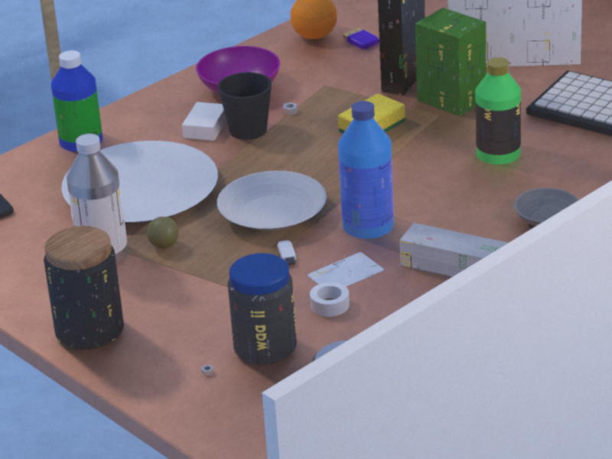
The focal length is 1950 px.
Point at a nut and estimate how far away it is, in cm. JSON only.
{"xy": [290, 109], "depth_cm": 287.9}
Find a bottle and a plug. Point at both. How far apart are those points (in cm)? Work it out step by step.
Bottle: at (366, 175), depth ~ 253.8 cm
Plug: at (361, 38), depth ~ 305.9 cm
Offset in the image plane ~ 23.0 cm
Depth offset = 305.9 - 253.8 = 52.1 cm
Straight-line distance = sqrt(offset in the image plane**2 + depth offset**2) = sqrt(23.0**2 + 52.1**2) = 57.0 cm
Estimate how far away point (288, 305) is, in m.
2.335
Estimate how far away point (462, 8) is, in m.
2.925
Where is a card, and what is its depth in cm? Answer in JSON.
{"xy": [346, 271], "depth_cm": 252.7}
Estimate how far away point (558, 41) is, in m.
2.949
